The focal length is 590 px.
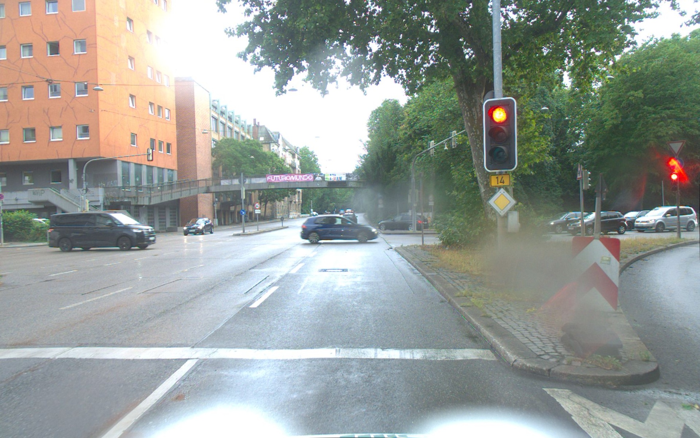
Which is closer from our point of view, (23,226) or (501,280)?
(501,280)

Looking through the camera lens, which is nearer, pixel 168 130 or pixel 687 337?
pixel 687 337

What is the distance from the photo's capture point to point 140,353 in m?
6.48

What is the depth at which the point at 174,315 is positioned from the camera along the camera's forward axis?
8.98m

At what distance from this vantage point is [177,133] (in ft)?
260

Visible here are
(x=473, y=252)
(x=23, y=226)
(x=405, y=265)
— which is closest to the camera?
(x=405, y=265)

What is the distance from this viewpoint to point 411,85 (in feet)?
75.5

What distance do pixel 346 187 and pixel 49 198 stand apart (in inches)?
1379

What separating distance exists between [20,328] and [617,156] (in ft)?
203

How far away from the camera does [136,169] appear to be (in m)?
63.7

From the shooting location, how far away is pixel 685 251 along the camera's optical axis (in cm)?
2284

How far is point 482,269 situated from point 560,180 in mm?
58737

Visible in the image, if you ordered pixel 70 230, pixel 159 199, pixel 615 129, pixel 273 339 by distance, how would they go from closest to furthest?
pixel 273 339
pixel 70 230
pixel 159 199
pixel 615 129

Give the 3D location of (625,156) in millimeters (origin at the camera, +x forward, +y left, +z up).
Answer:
(60662, -27826, 5810)

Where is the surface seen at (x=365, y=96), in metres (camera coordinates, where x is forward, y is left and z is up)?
(29.62, -0.52, 5.71)

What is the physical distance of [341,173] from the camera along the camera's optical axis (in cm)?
7640

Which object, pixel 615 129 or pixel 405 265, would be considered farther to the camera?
pixel 615 129

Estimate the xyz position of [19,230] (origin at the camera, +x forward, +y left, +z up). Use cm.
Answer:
(4566, 2609, -111)

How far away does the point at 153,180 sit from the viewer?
67965 millimetres

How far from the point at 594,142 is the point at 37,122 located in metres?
57.2

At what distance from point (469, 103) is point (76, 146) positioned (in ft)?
150

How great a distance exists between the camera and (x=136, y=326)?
811 centimetres

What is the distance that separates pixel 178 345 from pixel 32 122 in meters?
59.7
